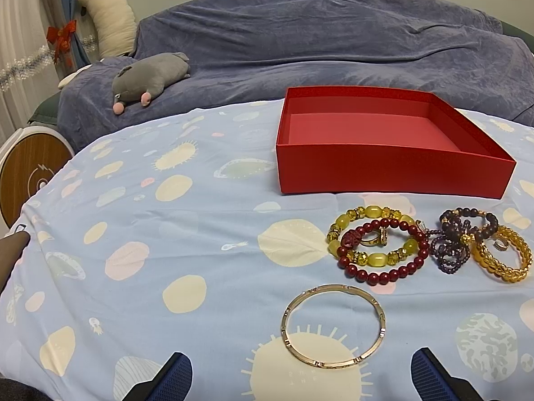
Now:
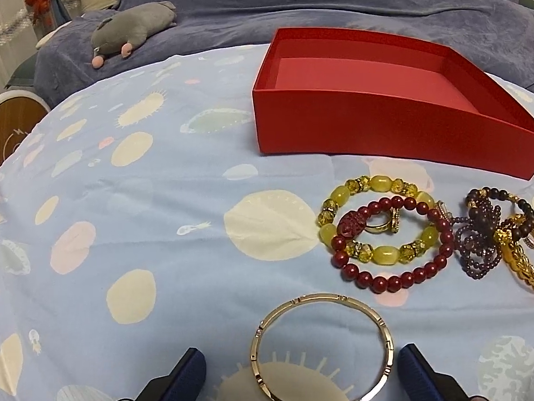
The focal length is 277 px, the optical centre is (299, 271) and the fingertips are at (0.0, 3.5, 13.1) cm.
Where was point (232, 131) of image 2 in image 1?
[257, 177]
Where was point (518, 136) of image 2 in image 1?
[490, 164]
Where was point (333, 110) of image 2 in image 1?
[335, 160]
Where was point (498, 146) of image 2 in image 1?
[471, 175]
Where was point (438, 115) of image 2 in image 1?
[421, 156]
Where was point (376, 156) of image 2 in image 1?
[369, 192]
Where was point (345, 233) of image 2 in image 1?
[346, 244]
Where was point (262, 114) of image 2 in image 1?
[282, 164]
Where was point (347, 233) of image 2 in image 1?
[348, 244]
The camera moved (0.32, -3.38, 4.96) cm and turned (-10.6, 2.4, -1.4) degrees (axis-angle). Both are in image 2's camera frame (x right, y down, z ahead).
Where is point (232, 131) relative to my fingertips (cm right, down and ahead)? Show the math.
In image 1: (257, 177)
Lens distortion: too large to triangulate
Depth ~ 20.0 cm
Right of the camera ~ -5.5 cm
Down from the camera ~ -11.4 cm
From the fingertips = (right, down, depth) - fingertips = (-5.5, -11.4, 20.0) - (0.0, 3.5, 13.1) = (-5.5, -14.9, 6.9) cm
Between the fingers? no
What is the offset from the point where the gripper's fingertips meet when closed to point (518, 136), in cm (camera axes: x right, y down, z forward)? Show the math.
In image 1: (490, 164)
Lens distortion: too large to triangulate
Depth ~ 14.1 cm
Right of the camera ~ 16.6 cm
Down from the camera ~ -10.3 cm
From the fingertips = (right, down, depth) - fingertips = (16.6, -10.3, 14.1) - (0.0, 3.5, 13.1) = (16.6, -13.8, 1.0) cm
Between the fingers? no
